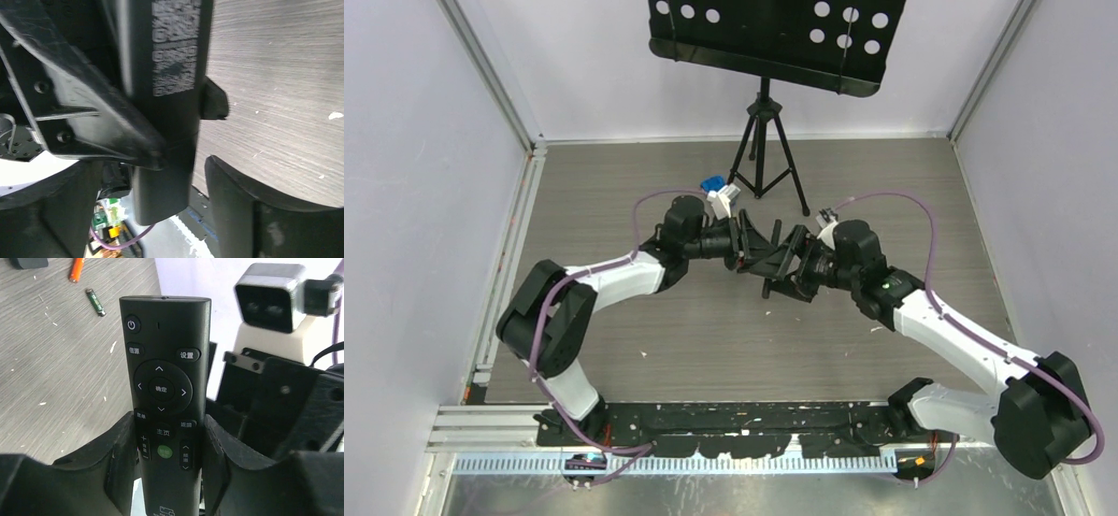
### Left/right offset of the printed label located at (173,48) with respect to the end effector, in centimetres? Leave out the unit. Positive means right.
0.9

